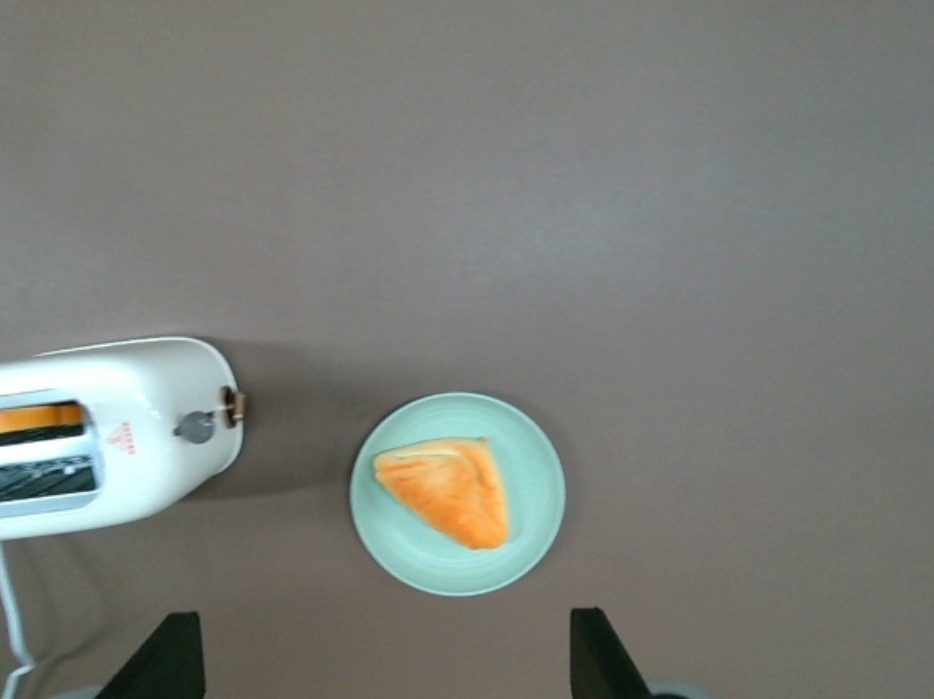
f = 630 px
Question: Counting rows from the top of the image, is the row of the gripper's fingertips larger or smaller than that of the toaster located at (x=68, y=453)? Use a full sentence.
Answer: The row number is larger for the gripper's fingertips.

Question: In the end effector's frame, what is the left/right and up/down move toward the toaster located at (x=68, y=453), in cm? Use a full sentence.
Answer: To center the toaster located at (x=68, y=453) on the tool axis, the gripper moves 25.7 cm to the left and 3.2 cm down.

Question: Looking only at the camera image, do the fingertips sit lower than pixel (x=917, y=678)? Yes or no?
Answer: No.

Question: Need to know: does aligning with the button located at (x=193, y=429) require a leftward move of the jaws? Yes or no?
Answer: Yes.

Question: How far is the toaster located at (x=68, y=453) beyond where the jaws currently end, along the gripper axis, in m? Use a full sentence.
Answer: Along the tool axis, the toaster located at (x=68, y=453) sits beyond the tool tip by 0.295 m.

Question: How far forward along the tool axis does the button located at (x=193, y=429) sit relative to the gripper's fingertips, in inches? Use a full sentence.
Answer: Only counting the approach direction, the button located at (x=193, y=429) is forward of the fingertip plane by 11.9 in.

